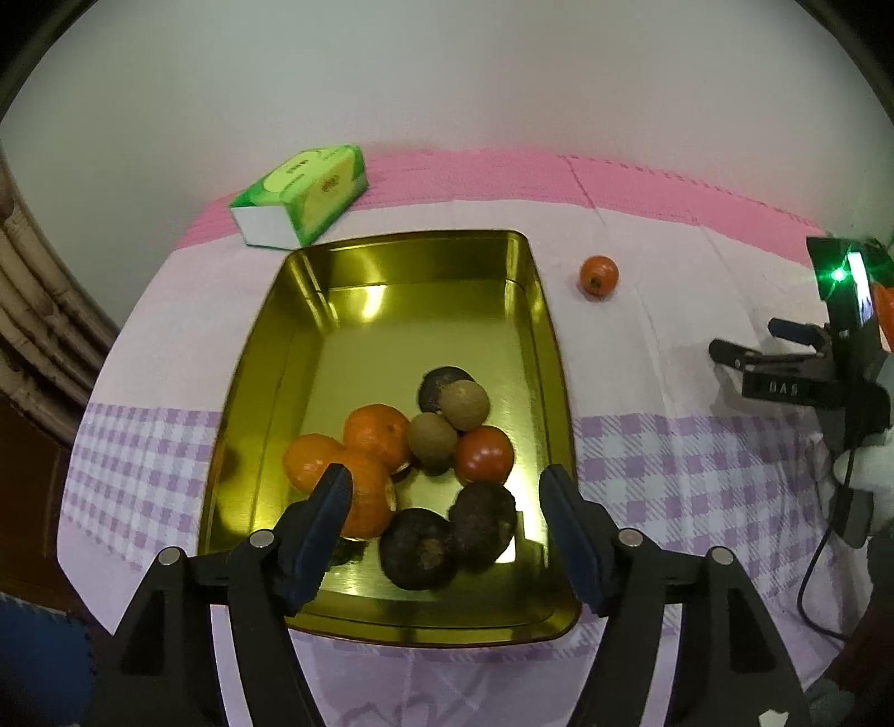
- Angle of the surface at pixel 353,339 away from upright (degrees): 89°
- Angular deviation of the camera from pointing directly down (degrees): 34°
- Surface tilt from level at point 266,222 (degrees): 88°
